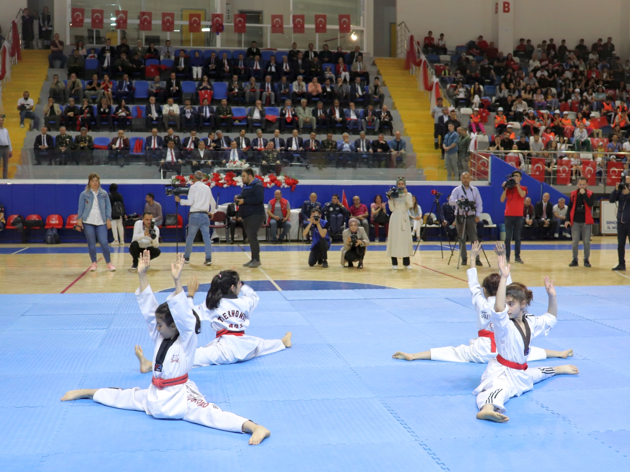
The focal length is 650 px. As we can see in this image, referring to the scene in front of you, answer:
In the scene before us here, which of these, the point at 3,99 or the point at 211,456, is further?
the point at 3,99

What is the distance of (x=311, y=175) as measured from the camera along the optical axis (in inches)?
777

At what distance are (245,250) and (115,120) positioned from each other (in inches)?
335

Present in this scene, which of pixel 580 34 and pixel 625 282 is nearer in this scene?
pixel 625 282

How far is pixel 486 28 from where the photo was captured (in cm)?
3152

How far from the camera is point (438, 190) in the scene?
19990mm

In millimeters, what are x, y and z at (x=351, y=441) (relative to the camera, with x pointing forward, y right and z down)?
(4224, 238, 1346)

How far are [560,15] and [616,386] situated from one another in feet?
102

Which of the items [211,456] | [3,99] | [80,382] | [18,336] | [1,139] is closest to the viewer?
[211,456]

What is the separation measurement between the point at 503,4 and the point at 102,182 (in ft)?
71.1

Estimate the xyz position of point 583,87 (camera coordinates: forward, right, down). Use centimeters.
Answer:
(2821, 1189, -656)

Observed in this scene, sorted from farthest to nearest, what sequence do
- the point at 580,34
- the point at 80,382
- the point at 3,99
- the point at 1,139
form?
1. the point at 580,34
2. the point at 3,99
3. the point at 1,139
4. the point at 80,382

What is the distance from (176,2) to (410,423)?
27916 millimetres

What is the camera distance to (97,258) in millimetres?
14321

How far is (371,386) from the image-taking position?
5384mm

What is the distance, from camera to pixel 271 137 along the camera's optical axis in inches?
855

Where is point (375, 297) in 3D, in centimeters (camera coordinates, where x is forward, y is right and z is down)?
(978, 91, 93)

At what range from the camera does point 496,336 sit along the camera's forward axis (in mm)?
4907

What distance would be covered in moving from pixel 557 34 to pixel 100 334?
30919mm

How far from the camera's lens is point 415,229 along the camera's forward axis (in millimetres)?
18961

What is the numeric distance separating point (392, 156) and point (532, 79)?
11.5 metres

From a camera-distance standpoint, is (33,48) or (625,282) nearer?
(625,282)

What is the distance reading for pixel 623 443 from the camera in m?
4.13
